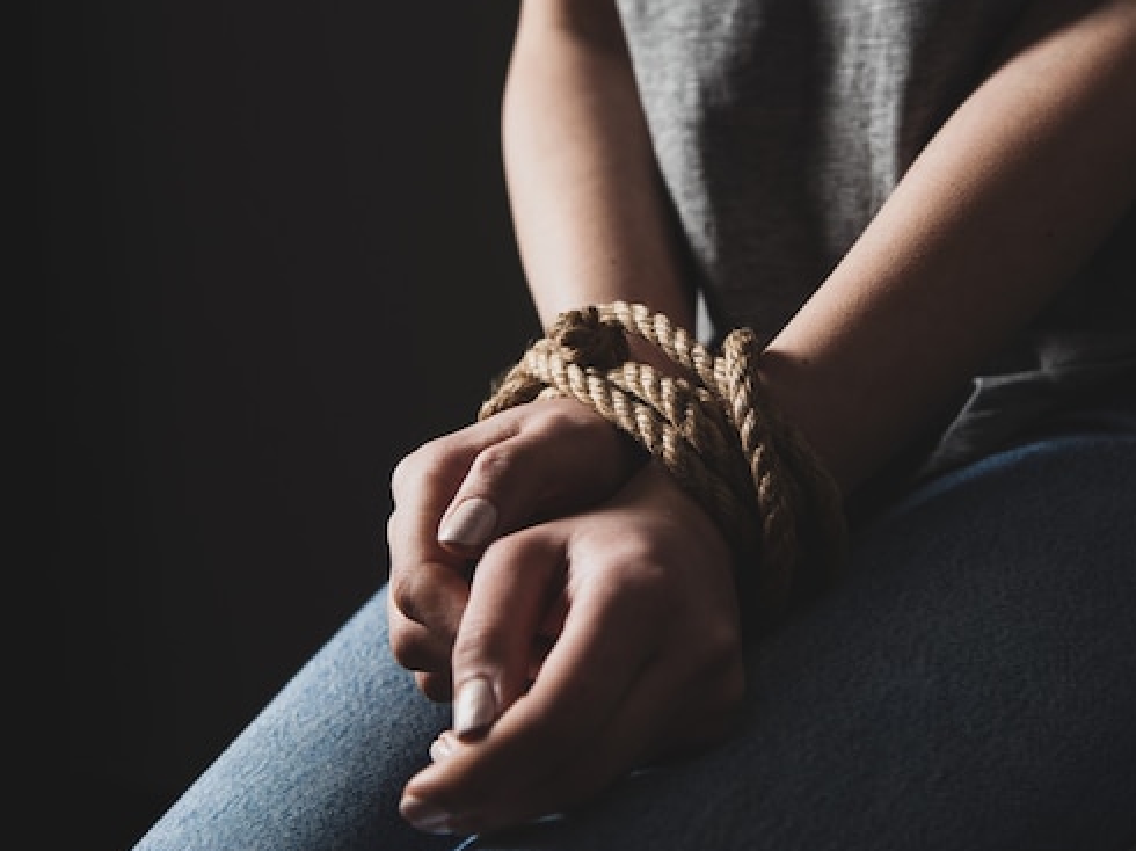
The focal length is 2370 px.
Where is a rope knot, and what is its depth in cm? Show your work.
Location: (698, 437)
Endpoints: (559, 316), (838, 562)
Apparent size = sqrt((838 - 559)^2 + (562 - 316)^2) = 372 px
True size ≈ 12.5 cm
Distance = focal length * true size / apparent size = 2370 * 12.5 / 372 = 79.6 cm
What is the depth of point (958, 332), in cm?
88.1
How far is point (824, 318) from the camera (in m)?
0.87
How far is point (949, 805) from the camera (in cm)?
76.5
